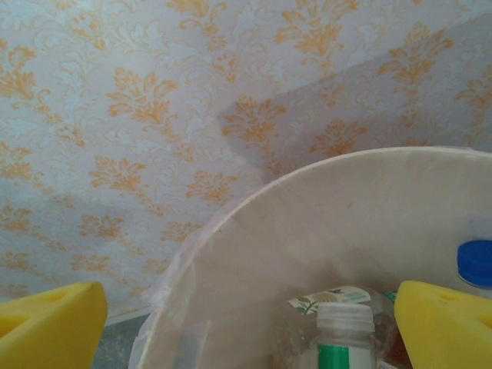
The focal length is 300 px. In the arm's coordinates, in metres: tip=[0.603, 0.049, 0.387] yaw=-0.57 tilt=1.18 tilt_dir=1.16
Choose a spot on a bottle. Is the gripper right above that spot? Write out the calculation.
Bottle: pixel (342, 342)
Spot straight below the gripper: (329, 366)
Gap right in the image ≈ 0.011 m
Gap up in the image ≈ 0.014 m
Image right, in the arm's axes = (cos(yaw), sin(yaw)) = (cos(-0.57), sin(-0.57)) = (0.842, -0.540)
Image up, in the arm's axes = (-sin(yaw), cos(yaw)) = (0.540, 0.842)
Move = gap right × image right + gap up × image up = 0.011 × (0.842, -0.540) + 0.014 × (0.540, 0.842) = (0.017, 0.006) m
New position = tip + move = (0.603, 0.049) + (0.017, 0.006) = (0.620, 0.055) m
Distance to move = √(0.017² + 0.006²) = 0.018 m
Lined up (within 0.02 m)? 0.018 < 0.02, so yes
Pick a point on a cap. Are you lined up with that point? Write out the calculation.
Cap: pixel (473, 253)
Spot straight below the gripper: (329, 366)
Gap right in the image ≈ 0.108 m
Gap up in the image ≈ 0.058 m
Image right, in the arm's axes = (cos(yaw), sin(yaw)) = (cos(-0.57), sin(-0.57)) = (0.842, -0.540)
Image up, in the arm's axes = (-sin(yaw), cos(yaw)) = (0.540, 0.842)
Move = gap right × image right + gap up × image up = 0.108 × (0.842, -0.540) + 0.058 × (0.540, 0.842) = (0.122, -0.009) m
New position = tip + move = (0.603, 0.049) + (0.122, -0.009) = (0.725, 0.040) m
Distance to move = √(0.122² + (-0.009)²) = 0.122 m
Lined up (within 0.02 m)? 0.122 ≥ 0.02, so no
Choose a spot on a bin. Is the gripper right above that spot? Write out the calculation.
Bin: pixel (381, 218)
Spot straight below the gripper: (329, 366)
Gap right in the image ≈ 0.058 m
Gap up in the image ≈ 0.093 m
Image right, in the arm's axes = (cos(yaw), sin(yaw)) = (cos(-0.57), sin(-0.57)) = (0.842, -0.540)
Image up, in the arm's axes = (-sin(yaw), cos(yaw)) = (0.540, 0.842)
Move = gap right × image right + gap up × image up = 0.058 × (0.842, -0.540) + 0.093 × (0.540, 0.842) = (0.099, 0.047) m
New position = tip + move = (0.603, 0.049) + (0.099, 0.047) = (0.702, 0.096) m
Distance to move = √(0.099² + 0.047²) = 0.110 m
Lined up (within 0.02 m)? 0.110 ≥ 0.02, so no
